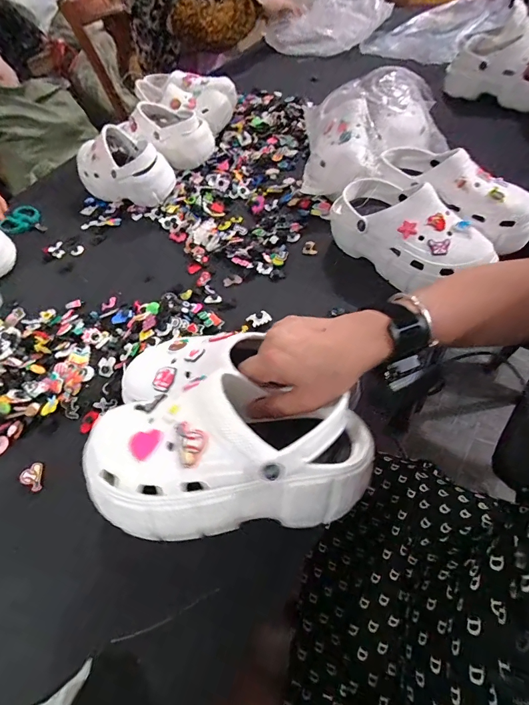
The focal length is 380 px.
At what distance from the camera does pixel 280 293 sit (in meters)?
0.606

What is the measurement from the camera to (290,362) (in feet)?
1.071

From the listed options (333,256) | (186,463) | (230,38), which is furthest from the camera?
(230,38)

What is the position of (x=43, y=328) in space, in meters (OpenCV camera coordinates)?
(-0.353, -0.038, 0.610)

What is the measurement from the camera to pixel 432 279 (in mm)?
521

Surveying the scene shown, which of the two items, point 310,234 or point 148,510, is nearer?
point 148,510

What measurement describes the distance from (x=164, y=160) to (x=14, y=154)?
149.6cm

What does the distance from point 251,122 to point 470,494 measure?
2.907ft

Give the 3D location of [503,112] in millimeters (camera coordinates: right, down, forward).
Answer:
(503, -504, 804)

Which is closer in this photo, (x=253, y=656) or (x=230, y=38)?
(x=253, y=656)

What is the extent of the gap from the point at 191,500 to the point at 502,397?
125.2cm

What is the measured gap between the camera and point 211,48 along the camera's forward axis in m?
1.091

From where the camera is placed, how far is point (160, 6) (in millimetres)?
1046

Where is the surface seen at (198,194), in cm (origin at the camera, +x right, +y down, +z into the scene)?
(-13.1, -31.2, 75.5)

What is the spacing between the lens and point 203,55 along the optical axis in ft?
4.047

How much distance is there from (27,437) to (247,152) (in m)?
0.707

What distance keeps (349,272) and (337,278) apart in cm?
2.3

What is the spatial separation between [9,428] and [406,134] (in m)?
0.811

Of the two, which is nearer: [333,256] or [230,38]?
[333,256]

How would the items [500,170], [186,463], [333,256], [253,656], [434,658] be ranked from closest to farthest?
[186,463]
[434,658]
[253,656]
[333,256]
[500,170]

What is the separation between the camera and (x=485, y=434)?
1190 millimetres

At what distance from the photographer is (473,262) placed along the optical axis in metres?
0.490

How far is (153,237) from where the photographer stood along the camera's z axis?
74.1 centimetres
